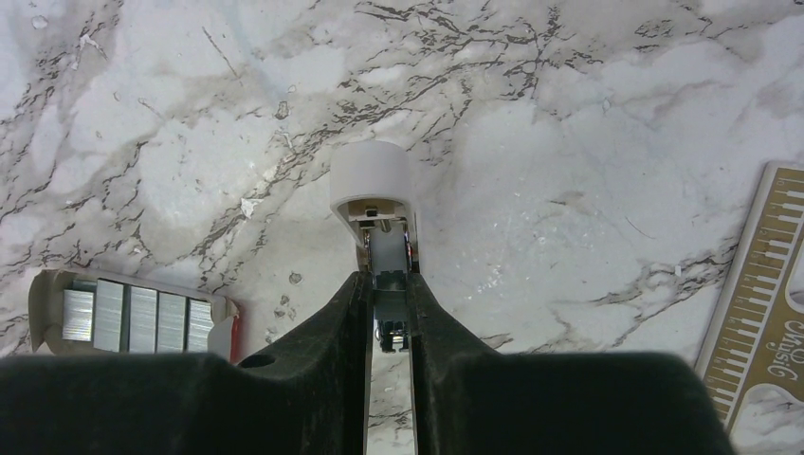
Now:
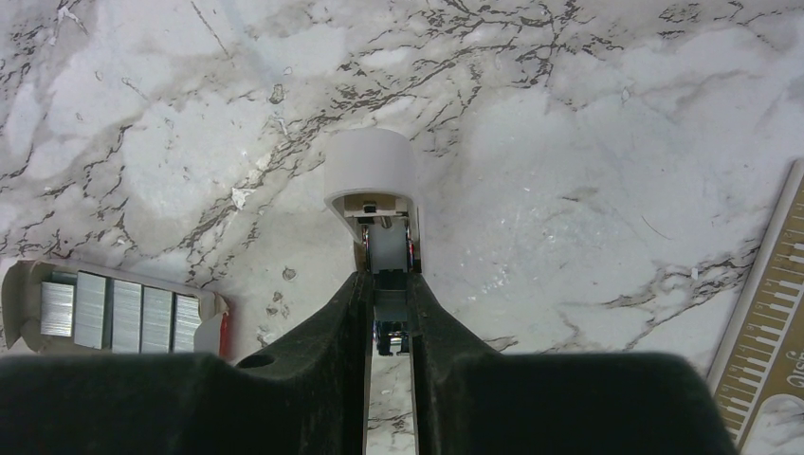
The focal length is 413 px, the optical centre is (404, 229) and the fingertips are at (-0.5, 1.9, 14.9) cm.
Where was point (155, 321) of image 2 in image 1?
[169, 325]
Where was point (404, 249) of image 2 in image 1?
[403, 252]
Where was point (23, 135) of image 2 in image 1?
[47, 152]
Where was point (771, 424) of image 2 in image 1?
[757, 413]
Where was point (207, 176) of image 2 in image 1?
[217, 188]
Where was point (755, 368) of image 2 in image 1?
[737, 359]
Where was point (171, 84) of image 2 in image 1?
[183, 103]
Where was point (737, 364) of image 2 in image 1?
[720, 356]
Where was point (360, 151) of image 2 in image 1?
[361, 161]
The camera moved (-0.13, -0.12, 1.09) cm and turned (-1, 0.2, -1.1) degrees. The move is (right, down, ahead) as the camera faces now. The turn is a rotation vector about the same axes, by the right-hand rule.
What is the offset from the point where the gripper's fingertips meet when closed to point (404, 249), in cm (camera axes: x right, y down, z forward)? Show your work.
In image 1: (403, 252)
Lens distortion: small
Without the rotation = (403, 252) rotated by (1, -0.2, 1.1) degrees = (401, 245)
Parallax in y = 245 - 249 = -4 px, too small to triangulate
Depth by eye ≈ 15.6 cm
Right of the camera = (x - centre x) · depth / focal length = (404 - 404) · 15.6 / 413 = 0.0 cm
Down from the camera = (y - centre y) · depth / focal length = (249 - 229) · 15.6 / 413 = 0.8 cm
From the fingertips = (right, down, depth) - fingertips = (0.0, 0.8, 15.6) - (-0.5, 1.9, 14.9) = (0.5, -1.1, 0.7) cm
Between the fingers? maybe
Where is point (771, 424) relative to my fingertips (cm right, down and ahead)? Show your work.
In image 1: (757, 413)
Lens distortion: small
Without the rotation = (757, 413) rotated by (1, -0.2, 1.1) degrees = (748, 411)
Parallax in x = 748 - 771 = -23 px
Pixels from centre = 748 - 404 = 344 px
Depth = (focal length · move right - pixels from centre · move ahead) / parallax = (413 · (-0.13) - 344 · 1.09) / (-23) = (-53.69 - 374.96) / (-23) = -428.65 / (-23) = 18.6 cm
Right of the camera ≈ 16.7 cm
Down from the camera ≈ 8.9 cm
From the fingertips = (right, down, depth) - fingertips = (16.7, 8.9, 18.6) - (-0.5, 1.9, 14.9) = (17.2, 7.0, 3.7) cm
Between the fingers? no
